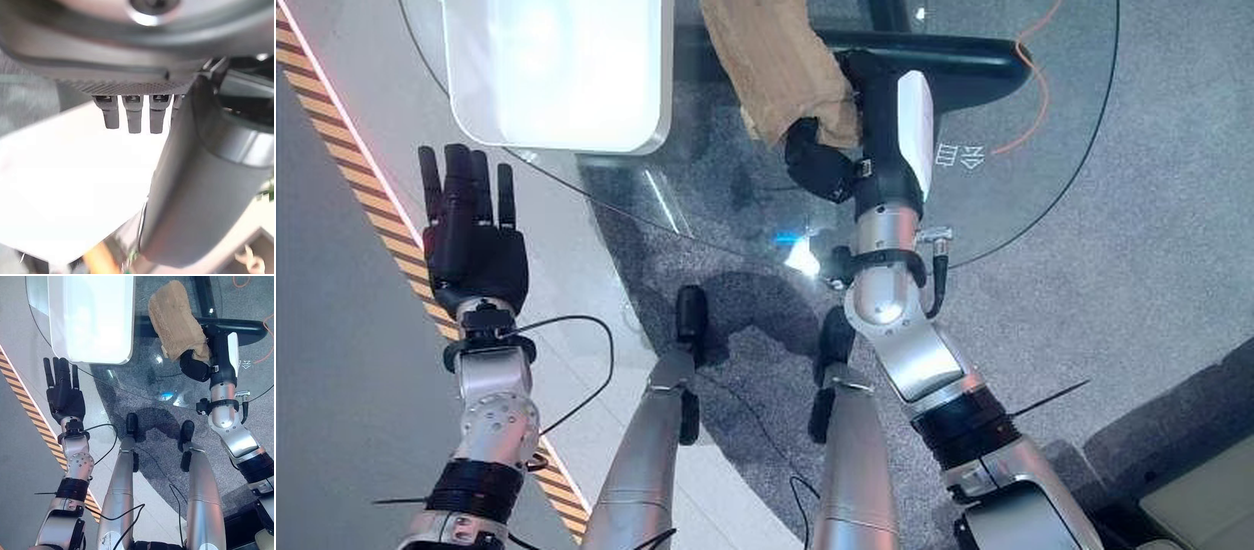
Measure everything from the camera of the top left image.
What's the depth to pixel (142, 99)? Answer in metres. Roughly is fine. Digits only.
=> 0.14
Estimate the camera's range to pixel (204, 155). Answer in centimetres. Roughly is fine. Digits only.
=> 6
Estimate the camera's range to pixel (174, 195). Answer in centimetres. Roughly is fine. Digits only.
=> 7
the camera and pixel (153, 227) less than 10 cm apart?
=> Yes.
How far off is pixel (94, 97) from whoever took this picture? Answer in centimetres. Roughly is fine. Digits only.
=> 13
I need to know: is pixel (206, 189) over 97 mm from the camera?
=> No.
